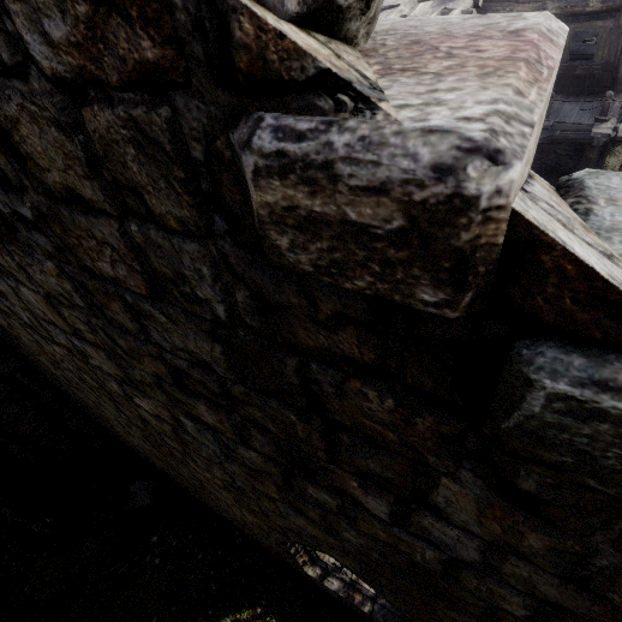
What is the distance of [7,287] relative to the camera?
3286 millimetres

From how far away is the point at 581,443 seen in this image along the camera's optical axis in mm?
923

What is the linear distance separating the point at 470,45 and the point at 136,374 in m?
2.91

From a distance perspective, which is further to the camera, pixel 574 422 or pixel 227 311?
pixel 227 311

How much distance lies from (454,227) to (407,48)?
24.1 inches

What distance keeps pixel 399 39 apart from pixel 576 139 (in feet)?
45.2

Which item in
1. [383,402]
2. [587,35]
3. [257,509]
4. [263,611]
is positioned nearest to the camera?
[383,402]

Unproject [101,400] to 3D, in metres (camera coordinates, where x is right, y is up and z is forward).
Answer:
(-2.69, -1.14, 5.09)

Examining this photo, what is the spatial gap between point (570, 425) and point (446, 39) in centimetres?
105

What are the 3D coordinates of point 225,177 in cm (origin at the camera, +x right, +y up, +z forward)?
(-24, 38, 106)

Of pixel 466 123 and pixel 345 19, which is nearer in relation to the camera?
pixel 466 123

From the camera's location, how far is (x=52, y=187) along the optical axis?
5.36 feet

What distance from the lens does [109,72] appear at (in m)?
1.02

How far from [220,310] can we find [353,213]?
0.92 m

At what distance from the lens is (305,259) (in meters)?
1.04

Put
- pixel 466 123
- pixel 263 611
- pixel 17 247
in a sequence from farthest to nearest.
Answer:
pixel 263 611 > pixel 17 247 > pixel 466 123

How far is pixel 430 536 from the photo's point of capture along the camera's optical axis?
215 centimetres

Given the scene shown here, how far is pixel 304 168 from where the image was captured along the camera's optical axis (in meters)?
0.83

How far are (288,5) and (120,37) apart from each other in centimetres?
44

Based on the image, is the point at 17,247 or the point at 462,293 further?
the point at 17,247

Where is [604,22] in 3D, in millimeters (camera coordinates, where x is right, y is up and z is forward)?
(8865, 8728, 10946)

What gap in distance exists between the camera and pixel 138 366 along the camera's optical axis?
2814 mm

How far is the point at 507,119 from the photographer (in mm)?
684
